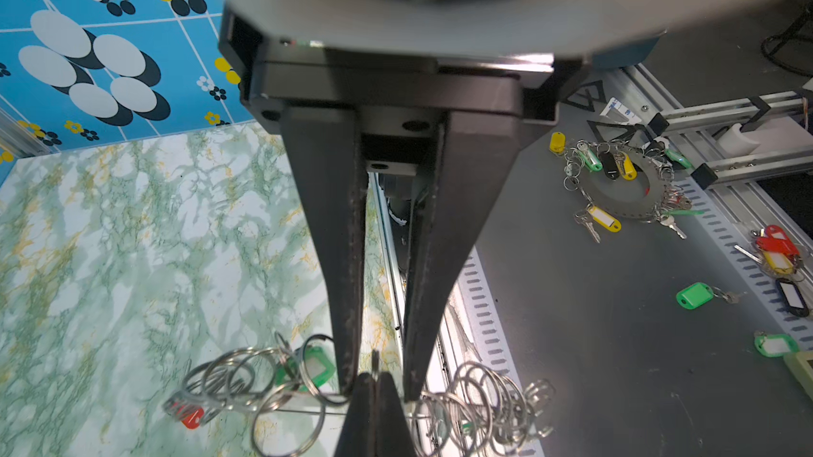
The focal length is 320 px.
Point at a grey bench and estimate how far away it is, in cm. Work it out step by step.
Pixel: (590, 360)
Opposite edges: (521, 376), (747, 302)
Span in the image = sqrt((747 - 521)**2 + (376 - 302)**2) = 238 px
Physical span ~ 30.8 cm
Depth = focal length * physical span / span in the image = 320 * 30.8 / 238 = 41.4 cm
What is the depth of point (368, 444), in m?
0.07
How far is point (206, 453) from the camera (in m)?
0.37
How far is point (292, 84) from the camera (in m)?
0.08
